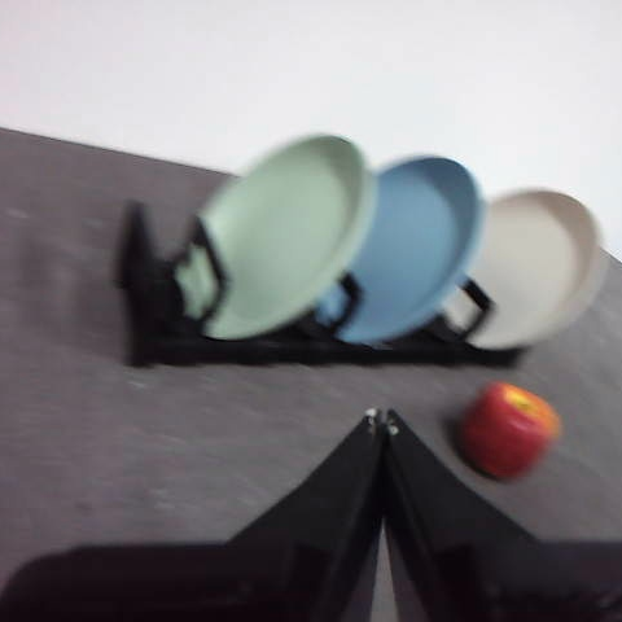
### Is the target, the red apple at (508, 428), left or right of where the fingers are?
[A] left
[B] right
[B]

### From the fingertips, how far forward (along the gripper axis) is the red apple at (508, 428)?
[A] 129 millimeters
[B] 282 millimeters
[B]

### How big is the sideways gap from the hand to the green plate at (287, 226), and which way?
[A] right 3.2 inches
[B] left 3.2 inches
[B]

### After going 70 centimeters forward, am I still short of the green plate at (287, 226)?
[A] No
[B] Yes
[A]

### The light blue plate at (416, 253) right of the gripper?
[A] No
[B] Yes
[B]

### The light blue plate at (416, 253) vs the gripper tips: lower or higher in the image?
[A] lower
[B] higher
[B]

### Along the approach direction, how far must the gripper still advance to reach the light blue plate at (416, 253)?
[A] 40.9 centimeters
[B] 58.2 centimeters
[A]

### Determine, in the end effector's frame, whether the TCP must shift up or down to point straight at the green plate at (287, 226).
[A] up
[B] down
[B]

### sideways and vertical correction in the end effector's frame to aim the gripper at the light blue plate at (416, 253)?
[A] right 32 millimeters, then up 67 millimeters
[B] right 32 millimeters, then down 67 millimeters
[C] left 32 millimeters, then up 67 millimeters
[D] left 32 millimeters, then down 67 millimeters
[B]

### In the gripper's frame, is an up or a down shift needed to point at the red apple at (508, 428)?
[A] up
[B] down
[B]

